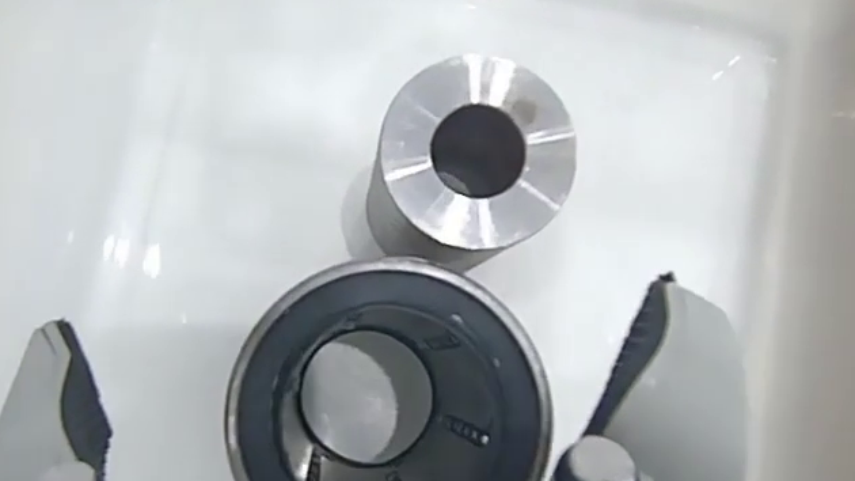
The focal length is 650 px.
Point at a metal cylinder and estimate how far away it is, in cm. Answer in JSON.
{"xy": [478, 141], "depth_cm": 12.6}
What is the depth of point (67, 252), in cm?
16.3
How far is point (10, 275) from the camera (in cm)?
14.9
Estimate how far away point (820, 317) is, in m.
0.15
